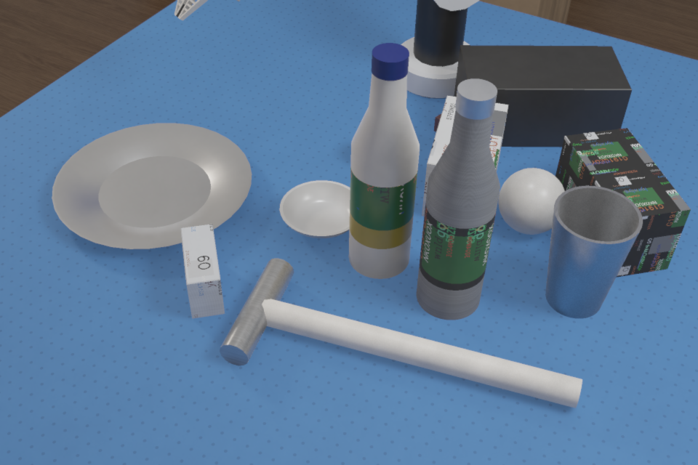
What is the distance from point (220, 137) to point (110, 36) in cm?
220.0

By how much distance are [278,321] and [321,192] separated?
0.188 metres

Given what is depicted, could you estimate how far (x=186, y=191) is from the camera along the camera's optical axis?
2.936 ft

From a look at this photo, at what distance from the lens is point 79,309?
2.551 feet

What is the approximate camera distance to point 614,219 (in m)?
0.757

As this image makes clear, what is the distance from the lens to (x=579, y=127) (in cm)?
94.8

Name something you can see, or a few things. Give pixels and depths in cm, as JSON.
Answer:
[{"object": "ball", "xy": [529, 200], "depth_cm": 81.5}, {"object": "bottle", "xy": [460, 209], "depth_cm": 68.2}]

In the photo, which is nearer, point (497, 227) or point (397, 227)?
point (397, 227)

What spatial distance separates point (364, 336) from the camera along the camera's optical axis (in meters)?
0.729

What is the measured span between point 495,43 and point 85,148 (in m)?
0.553

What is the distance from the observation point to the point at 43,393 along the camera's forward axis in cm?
70.9

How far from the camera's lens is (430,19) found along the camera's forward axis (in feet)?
3.233

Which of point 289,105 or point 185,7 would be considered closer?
point 185,7

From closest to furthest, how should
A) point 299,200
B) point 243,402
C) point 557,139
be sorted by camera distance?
point 243,402, point 299,200, point 557,139

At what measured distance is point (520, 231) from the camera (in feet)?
2.760

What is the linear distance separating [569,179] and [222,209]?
0.354 metres

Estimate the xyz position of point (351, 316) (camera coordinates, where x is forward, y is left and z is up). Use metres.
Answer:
(0.776, -0.002, -0.077)

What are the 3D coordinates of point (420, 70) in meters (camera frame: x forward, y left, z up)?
(1.016, -0.086, 0.195)
